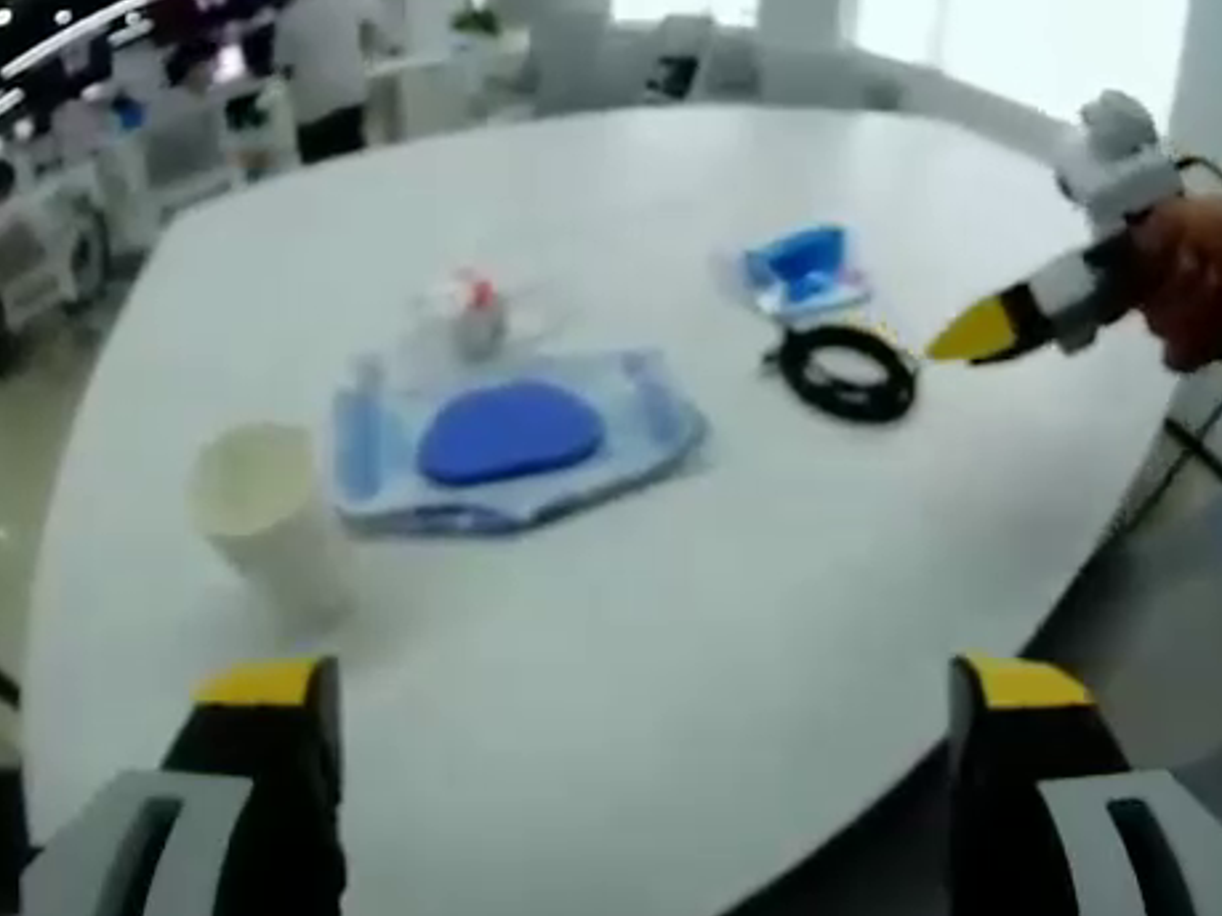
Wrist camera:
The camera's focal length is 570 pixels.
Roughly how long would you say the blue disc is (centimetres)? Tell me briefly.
Somewhere around 10.8 cm.
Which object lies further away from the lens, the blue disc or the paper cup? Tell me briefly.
Looks like the blue disc.
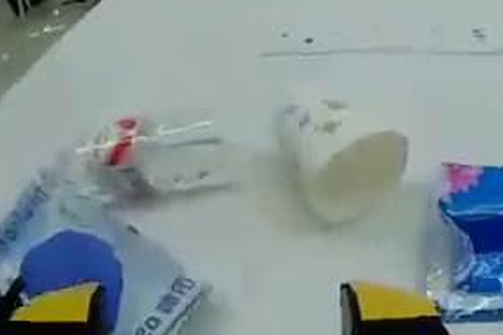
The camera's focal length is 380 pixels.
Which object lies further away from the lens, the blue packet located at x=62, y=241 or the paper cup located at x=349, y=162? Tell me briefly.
Looks like the blue packet.
